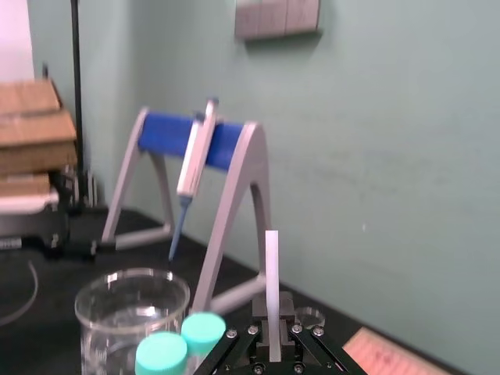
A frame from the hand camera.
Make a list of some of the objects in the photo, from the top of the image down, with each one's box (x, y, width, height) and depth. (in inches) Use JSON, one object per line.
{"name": "white wall switch", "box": [286, 0, 34, 34], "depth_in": 27.5}
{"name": "white wall switch", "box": [258, 0, 30, 38], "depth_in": 29.5}
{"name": "white wall switch", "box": [234, 3, 26, 37], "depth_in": 31.6}
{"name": "brown cardboard box", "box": [0, 80, 77, 95], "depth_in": 58.9}
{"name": "white pipette", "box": [169, 99, 49, 162], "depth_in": 17.0}
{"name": "brown cardboard box", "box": [0, 174, 50, 23], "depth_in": 57.9}
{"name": "clear glass beaker", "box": [75, 269, 115, 106], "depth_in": 11.7}
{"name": "small clear glass container", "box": [295, 307, 30, 22], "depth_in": 15.2}
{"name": "tube with turquoise cap", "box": [181, 312, 45, 63], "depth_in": 8.9}
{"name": "tube with turquoise cap", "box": [135, 332, 53, 43], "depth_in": 7.9}

